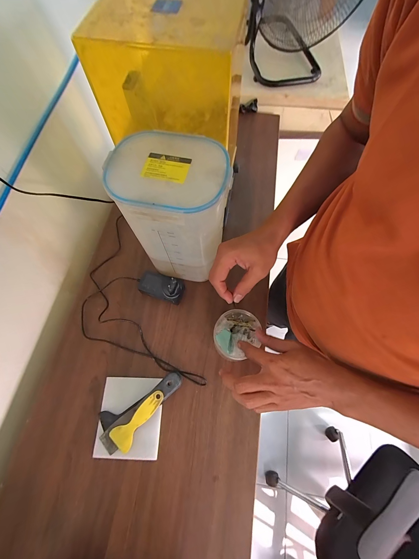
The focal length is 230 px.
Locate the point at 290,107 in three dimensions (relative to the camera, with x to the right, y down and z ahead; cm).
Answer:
(28.0, -59.4, 78.6)

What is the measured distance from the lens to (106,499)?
15.60 inches

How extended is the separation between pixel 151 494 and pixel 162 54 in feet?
2.203

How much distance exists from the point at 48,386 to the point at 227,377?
0.371 meters

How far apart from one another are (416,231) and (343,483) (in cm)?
135.5

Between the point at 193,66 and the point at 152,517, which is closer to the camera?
the point at 193,66

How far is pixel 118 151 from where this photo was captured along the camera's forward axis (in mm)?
337

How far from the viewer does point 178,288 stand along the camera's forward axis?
1.661 feet

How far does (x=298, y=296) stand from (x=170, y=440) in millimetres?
361

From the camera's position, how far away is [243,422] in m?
0.447

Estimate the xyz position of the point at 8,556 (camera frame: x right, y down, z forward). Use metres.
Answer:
(-0.327, 0.451, 0.372)

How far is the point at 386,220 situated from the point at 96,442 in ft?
1.850

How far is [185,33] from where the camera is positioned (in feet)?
0.960

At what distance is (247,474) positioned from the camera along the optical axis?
0.417 metres

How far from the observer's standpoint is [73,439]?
16.94 inches

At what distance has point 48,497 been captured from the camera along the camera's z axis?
1.309ft

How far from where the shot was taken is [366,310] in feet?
0.860

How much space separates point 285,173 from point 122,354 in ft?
3.062

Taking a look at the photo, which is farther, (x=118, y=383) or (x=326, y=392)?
(x=118, y=383)

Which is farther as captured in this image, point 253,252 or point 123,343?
point 123,343

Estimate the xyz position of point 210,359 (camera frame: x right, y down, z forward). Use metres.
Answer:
(0.002, 0.172, 0.490)
